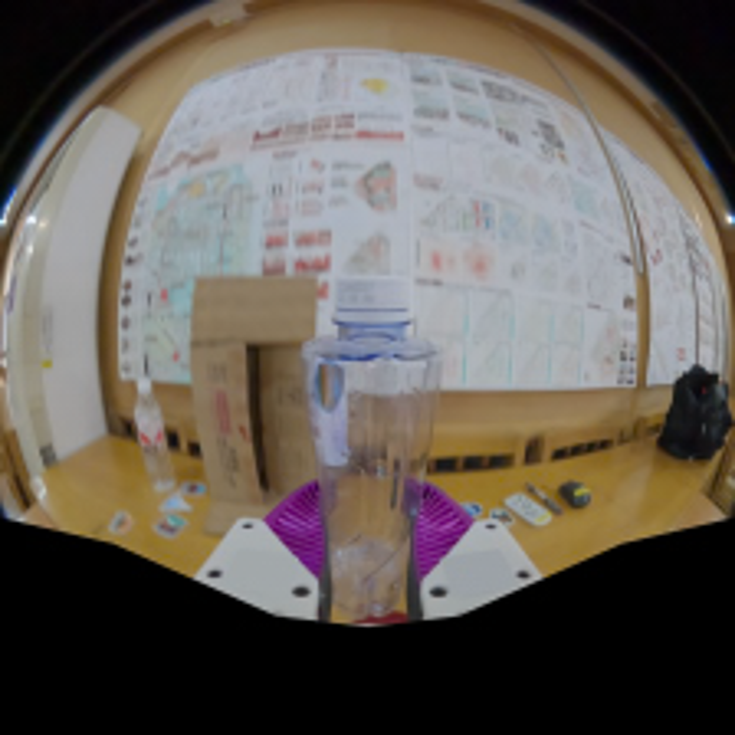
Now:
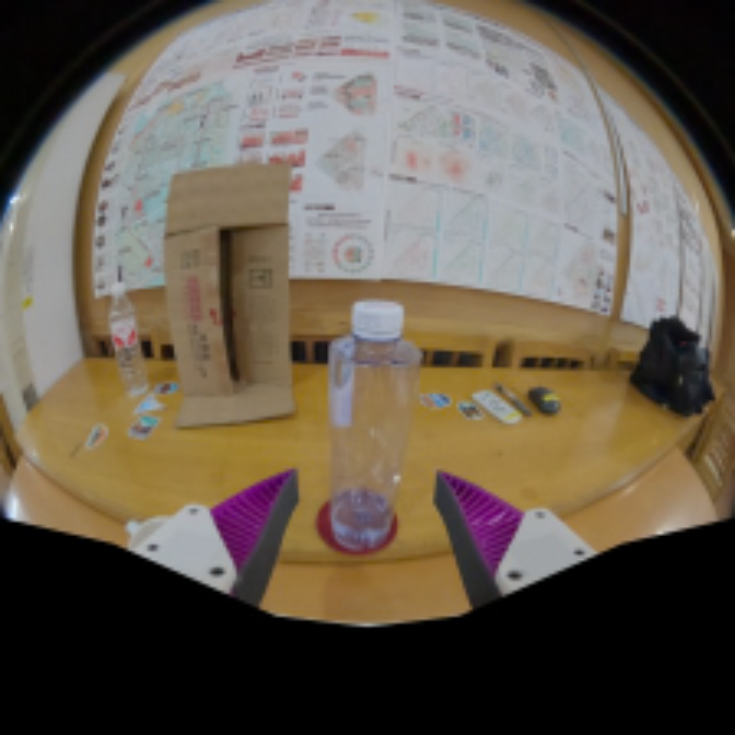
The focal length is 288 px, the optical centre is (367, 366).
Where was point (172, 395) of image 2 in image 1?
[200, 497]
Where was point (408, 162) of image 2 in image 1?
[433, 263]
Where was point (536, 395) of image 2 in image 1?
[567, 490]
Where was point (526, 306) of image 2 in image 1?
[555, 399]
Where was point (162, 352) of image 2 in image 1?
[189, 449]
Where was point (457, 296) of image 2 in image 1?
[487, 400]
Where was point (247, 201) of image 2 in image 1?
[274, 316]
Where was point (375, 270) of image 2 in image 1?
[405, 381]
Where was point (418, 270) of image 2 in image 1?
[447, 378]
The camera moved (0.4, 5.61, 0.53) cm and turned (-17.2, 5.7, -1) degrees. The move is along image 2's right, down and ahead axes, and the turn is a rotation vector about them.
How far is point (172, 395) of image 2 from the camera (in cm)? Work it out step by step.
In image 1: (200, 497)
Lens distortion: too large to triangulate
Depth by eye ≈ 46.4 cm
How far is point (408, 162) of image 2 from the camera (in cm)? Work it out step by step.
In image 1: (433, 263)
Lens distortion: too large to triangulate
Depth by eye ≈ 51.0 cm
